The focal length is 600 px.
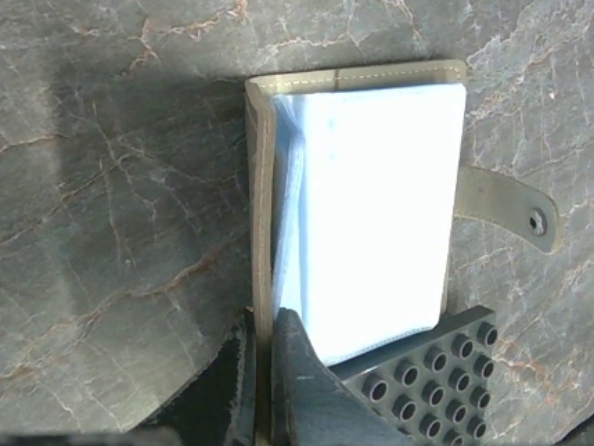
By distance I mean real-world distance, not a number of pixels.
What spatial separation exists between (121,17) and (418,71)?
0.356 feet

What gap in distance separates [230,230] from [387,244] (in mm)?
57

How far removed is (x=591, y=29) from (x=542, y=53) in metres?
0.036

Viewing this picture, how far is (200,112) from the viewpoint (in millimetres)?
172

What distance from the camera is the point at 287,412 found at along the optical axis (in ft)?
0.273

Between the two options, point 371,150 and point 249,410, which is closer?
point 249,410

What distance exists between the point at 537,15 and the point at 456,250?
10.1 cm

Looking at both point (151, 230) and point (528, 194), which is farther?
point (528, 194)

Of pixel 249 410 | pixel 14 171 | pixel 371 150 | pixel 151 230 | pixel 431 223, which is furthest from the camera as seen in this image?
pixel 431 223

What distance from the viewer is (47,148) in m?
0.150

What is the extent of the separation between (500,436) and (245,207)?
0.227 meters

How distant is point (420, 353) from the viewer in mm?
234

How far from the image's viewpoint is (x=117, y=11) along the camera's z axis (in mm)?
151

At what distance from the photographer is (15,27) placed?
0.453ft

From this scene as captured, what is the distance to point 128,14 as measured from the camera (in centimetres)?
15.3

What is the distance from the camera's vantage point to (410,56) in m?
0.213

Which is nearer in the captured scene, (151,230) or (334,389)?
(334,389)

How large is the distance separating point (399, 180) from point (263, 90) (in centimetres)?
5.9

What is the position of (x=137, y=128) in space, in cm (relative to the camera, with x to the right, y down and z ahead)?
(-4.3, -2.6, 16.2)

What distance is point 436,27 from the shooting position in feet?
0.713

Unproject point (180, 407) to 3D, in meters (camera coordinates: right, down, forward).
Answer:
(-0.017, 0.027, 0.085)

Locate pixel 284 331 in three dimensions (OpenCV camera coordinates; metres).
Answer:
(-0.003, 0.022, 0.122)

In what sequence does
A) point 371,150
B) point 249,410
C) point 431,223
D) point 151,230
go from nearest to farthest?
point 249,410, point 151,230, point 371,150, point 431,223
